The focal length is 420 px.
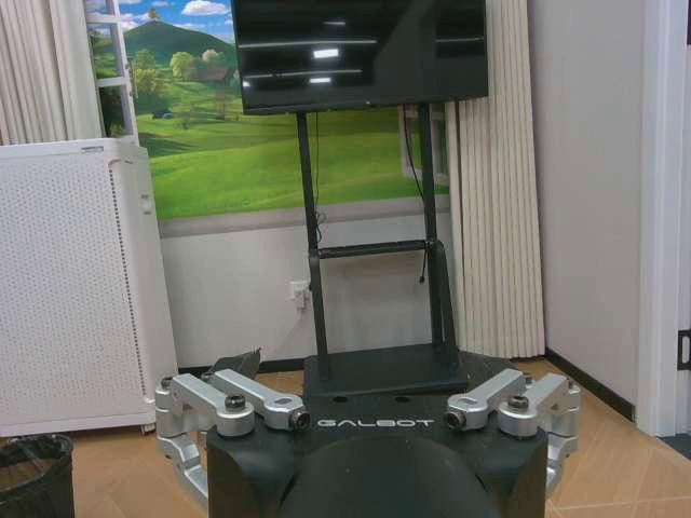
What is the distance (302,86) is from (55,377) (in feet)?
4.515

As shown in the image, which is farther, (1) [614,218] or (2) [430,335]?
(2) [430,335]

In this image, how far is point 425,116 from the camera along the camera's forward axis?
1.756m

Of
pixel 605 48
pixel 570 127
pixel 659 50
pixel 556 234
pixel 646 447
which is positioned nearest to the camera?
pixel 659 50

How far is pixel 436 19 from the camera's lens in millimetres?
1585

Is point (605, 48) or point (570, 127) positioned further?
point (570, 127)

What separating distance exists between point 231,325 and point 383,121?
1169 millimetres

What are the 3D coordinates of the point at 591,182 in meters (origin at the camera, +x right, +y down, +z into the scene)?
(0.880, -0.282, 1.473)

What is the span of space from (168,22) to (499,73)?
141.0 centimetres

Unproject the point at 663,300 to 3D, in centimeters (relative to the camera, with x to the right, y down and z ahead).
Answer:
(92.8, 10.9, 120.3)

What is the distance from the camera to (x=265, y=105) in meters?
1.601

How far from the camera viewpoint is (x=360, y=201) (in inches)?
75.43

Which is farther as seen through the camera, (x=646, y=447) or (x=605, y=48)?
(x=605, y=48)

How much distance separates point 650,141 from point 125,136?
194.2 centimetres

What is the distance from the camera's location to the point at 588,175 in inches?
58.10

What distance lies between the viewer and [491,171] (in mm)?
1765

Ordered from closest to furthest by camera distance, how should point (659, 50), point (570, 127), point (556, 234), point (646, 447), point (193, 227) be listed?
1. point (659, 50)
2. point (646, 447)
3. point (570, 127)
4. point (556, 234)
5. point (193, 227)

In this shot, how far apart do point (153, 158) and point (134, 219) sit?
0.524 m

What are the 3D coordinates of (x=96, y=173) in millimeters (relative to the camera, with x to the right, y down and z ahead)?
(-799, -293, 1368)

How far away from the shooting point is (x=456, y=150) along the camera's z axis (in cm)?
175.9

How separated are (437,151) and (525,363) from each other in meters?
0.986

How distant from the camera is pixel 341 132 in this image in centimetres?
186.8

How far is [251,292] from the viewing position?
196.7 centimetres
